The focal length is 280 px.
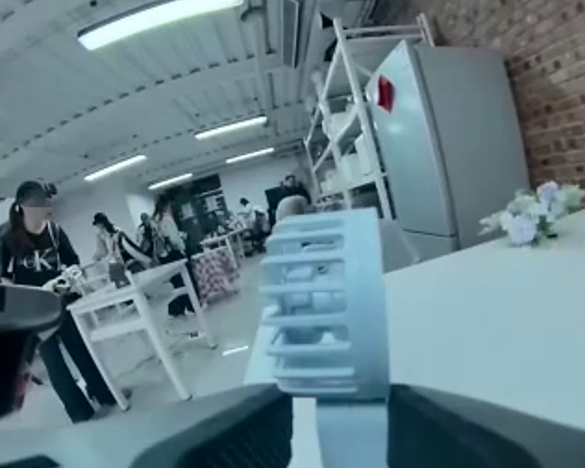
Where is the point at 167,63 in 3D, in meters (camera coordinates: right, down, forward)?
(-1.536, -2.007, 3.004)

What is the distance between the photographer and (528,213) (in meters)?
0.494

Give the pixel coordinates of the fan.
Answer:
(328, 324)

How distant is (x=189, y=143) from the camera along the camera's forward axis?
4817 millimetres

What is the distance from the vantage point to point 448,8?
1309 mm

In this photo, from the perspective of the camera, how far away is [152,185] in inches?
192.88

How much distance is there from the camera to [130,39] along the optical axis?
234.0cm

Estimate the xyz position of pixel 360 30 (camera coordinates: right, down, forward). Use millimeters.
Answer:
(382, -1295, 1514)

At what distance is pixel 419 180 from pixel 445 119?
0.299 m

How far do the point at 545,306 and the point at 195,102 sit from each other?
4.829 metres

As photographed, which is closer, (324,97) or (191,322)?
(324,97)

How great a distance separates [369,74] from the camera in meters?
1.543

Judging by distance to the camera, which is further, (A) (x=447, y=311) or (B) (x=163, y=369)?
(B) (x=163, y=369)

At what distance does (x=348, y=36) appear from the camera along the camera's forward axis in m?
1.724

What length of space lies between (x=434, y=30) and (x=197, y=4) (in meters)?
1.675

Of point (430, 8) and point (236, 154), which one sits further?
point (236, 154)

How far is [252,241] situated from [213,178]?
133.1cm

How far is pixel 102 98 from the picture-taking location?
10.522ft
